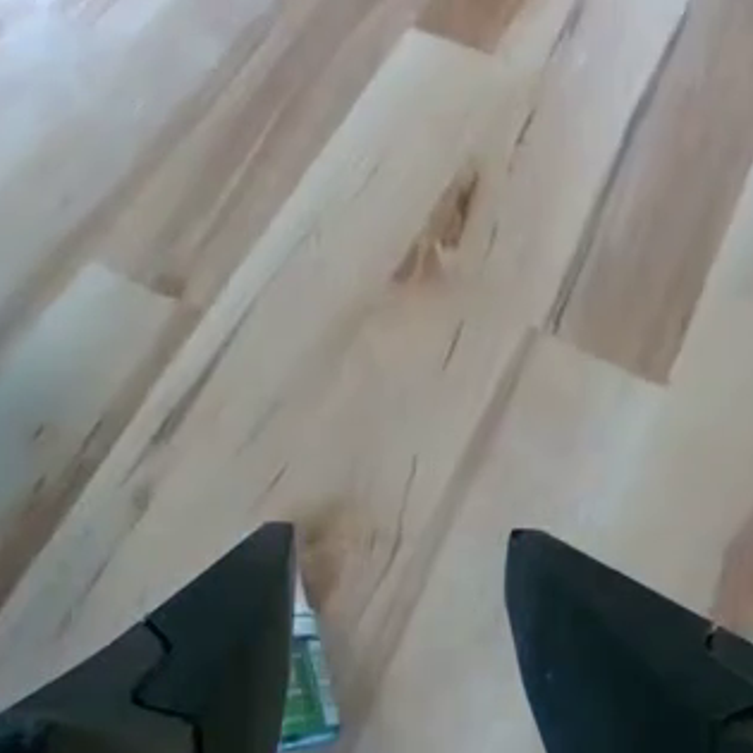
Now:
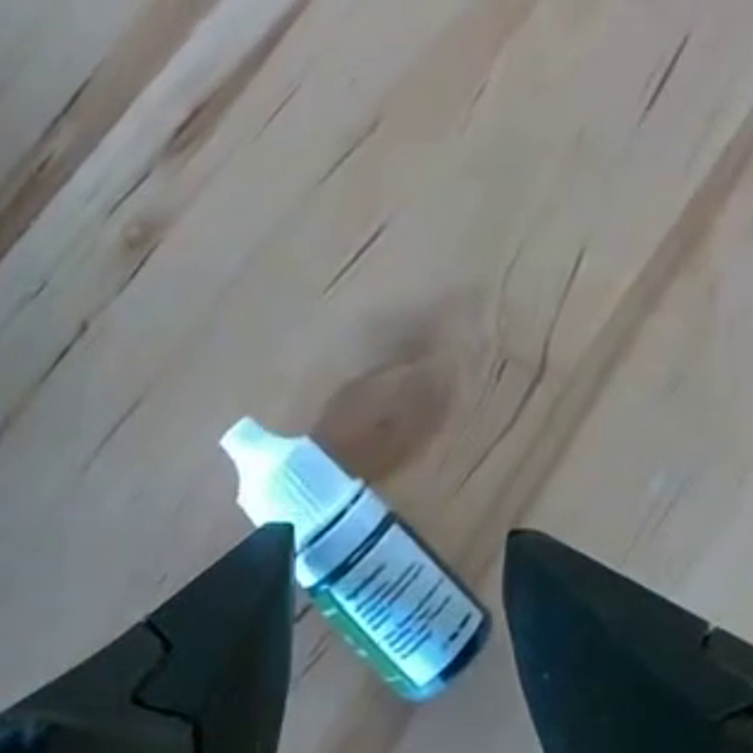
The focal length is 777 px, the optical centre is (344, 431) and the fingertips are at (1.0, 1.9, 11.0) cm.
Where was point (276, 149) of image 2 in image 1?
[217, 430]
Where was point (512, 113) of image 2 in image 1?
[360, 386]
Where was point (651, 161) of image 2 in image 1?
[452, 397]
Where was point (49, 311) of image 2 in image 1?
[91, 545]
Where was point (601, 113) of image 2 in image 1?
[415, 375]
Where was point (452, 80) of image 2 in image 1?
[320, 373]
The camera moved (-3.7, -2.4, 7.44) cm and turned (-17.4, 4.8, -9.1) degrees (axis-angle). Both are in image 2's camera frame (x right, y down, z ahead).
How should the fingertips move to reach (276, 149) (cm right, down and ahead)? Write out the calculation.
In image 1: (217, 430)
Lens distortion: small
Without the rotation = (217, 430) rotated by (17.4, -4.8, 9.1) degrees = (162, 157)
Parallax in x = 162 - 276 = -114 px
Pixels from centre = 162 - 344 = -182 px
Depth = (focal length * move right - pixels from centre * move ahead) / parallax = (777 * (-3.7) - (-182) * 7.44) / (-114) = (-2874.9 - (-1354.08)) / (-114) = -1520.82 / (-114) = 13.3 cm
Right of the camera = (x - centre x) * depth / focal length = (276 - 344) * 13.3 / 777 = -1.2 cm
Down from the camera = (y - centre y) * depth / focal length = (149 - 431) * 13.3 / 777 = -4.8 cm
From the fingertips = (right, down, depth) - fingertips = (-1.2, -4.8, 13.3) - (1.0, 1.9, 11.0) = (-2.2, -6.7, 2.3) cm
Between the fingers? no
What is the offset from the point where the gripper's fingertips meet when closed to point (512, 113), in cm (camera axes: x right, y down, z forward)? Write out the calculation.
In image 1: (360, 386)
Lens distortion: small
Without the rotation = (360, 386) rotated by (17.4, -4.8, 9.1) degrees = (321, 136)
Parallax in x = 321 - 512 = -191 px
Pixels from centre = 321 - 344 = -23 px
Depth = (focal length * move right - pixels from centre * move ahead) / parallax = (777 * (-3.7) - (-23) * 7.44) / (-191) = (-2874.9 - (-171.12)) / (-191) = -2703.78 / (-191) = 14.2 cm
Right of the camera = (x - centre x) * depth / focal length = (512 - 344) * 14.2 / 777 = 3.1 cm
Down from the camera = (y - centre y) * depth / focal length = (113 - 431) * 14.2 / 777 = -5.8 cm
From the fingertips = (right, down, depth) - fingertips = (3.1, -5.8, 14.2) - (1.0, 1.9, 11.0) = (2.1, -7.7, 3.2) cm
Between the fingers? no
